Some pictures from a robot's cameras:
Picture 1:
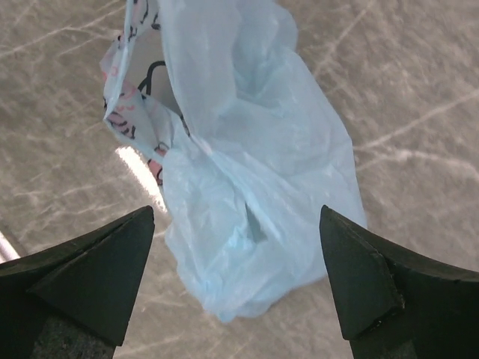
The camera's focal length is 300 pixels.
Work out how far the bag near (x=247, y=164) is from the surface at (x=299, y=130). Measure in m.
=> 0.055 m
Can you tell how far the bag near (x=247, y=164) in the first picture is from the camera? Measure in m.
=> 0.255 m
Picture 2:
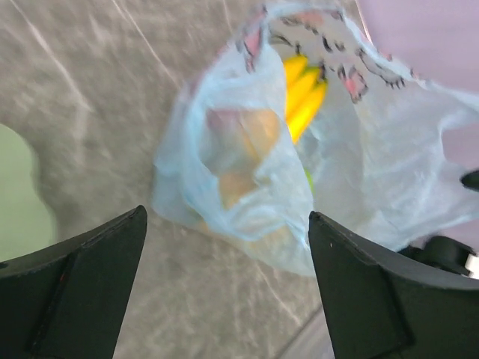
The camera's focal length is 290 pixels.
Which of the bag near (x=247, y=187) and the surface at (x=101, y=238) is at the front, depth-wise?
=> the surface at (x=101, y=238)
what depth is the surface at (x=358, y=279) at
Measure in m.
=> 0.088 m
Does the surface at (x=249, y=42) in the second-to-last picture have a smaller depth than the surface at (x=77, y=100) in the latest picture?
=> yep
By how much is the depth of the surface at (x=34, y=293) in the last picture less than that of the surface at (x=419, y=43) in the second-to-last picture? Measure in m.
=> 0.278 m
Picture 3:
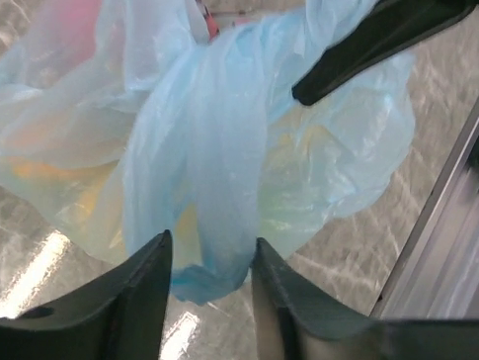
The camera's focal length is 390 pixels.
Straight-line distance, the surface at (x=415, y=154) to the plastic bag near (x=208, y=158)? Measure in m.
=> 0.335 m
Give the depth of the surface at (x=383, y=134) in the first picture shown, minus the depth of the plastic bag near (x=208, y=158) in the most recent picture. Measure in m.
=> 0.195 m
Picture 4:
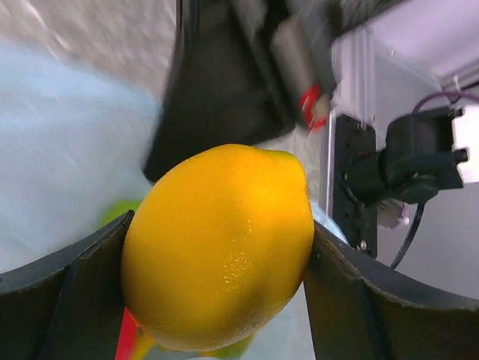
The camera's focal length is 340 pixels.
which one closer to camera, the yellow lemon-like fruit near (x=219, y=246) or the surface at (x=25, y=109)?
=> the yellow lemon-like fruit near (x=219, y=246)
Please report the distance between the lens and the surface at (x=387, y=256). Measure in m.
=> 0.460 m
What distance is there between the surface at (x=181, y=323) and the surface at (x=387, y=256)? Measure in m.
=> 0.426 m
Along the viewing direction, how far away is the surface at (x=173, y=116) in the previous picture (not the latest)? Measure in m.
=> 0.157 m
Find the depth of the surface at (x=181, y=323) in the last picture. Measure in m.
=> 0.100 m
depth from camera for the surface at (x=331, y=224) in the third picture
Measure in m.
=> 0.376 m
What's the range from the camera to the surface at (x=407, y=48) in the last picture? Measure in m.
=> 0.606 m
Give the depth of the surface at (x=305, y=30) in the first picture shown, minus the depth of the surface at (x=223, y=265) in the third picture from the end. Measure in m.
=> -0.058 m
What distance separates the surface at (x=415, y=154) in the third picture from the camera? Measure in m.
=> 0.419 m
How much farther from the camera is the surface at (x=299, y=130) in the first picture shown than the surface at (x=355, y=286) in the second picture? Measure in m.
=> 0.167 m
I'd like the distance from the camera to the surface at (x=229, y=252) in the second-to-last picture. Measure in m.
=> 0.157 m
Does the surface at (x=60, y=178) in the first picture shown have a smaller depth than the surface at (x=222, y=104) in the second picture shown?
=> nope
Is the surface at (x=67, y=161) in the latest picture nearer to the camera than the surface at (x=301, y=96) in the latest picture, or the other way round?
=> the surface at (x=301, y=96) in the latest picture
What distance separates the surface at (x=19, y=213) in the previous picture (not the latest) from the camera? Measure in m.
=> 0.298 m
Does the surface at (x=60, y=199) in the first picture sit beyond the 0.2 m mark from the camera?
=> yep
